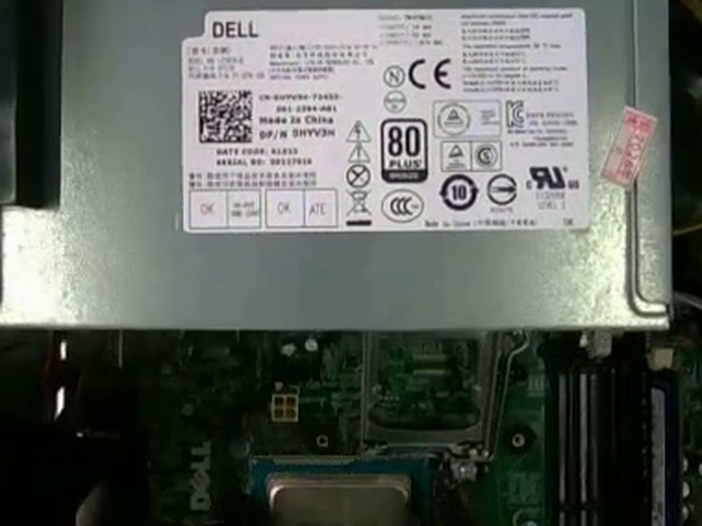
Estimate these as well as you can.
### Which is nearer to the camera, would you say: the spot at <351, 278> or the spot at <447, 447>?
The spot at <351, 278>.

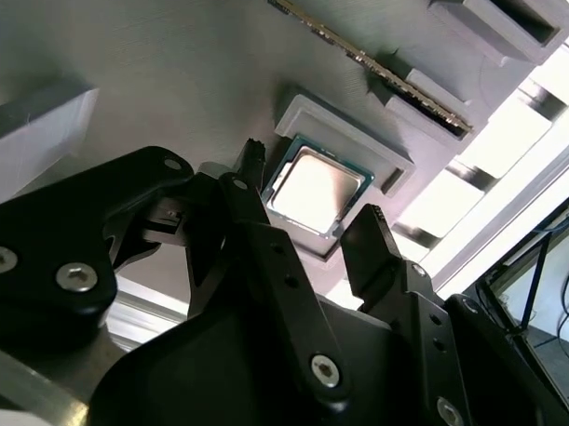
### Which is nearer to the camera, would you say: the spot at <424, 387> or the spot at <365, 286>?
The spot at <424, 387>.

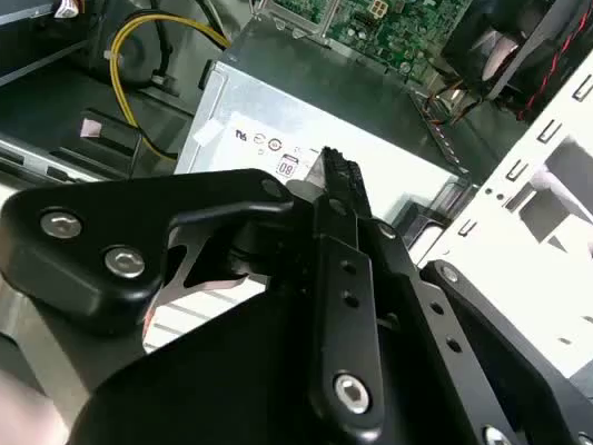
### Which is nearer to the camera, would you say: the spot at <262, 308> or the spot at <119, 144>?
The spot at <262, 308>.

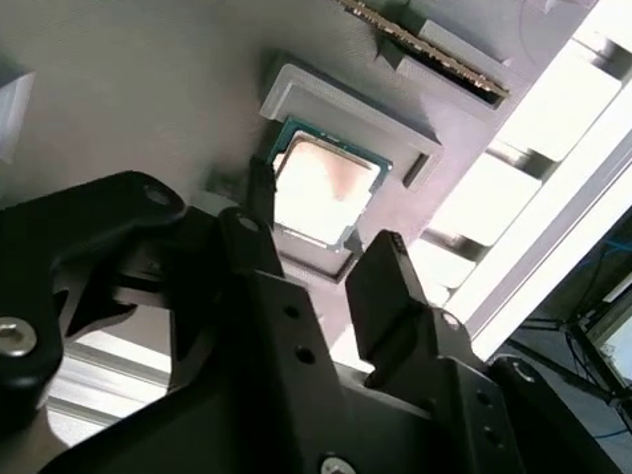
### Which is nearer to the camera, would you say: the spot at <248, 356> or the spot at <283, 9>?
The spot at <248, 356>.

